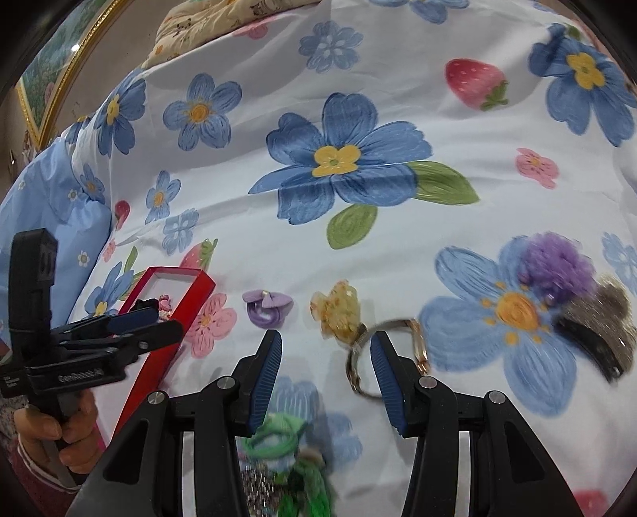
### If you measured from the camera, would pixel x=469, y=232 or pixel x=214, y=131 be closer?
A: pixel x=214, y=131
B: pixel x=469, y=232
B

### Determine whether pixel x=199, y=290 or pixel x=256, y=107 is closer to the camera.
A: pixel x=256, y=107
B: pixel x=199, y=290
B

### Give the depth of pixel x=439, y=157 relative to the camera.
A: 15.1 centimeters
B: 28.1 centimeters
B

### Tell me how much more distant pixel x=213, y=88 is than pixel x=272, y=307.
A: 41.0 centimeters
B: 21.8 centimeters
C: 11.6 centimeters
C

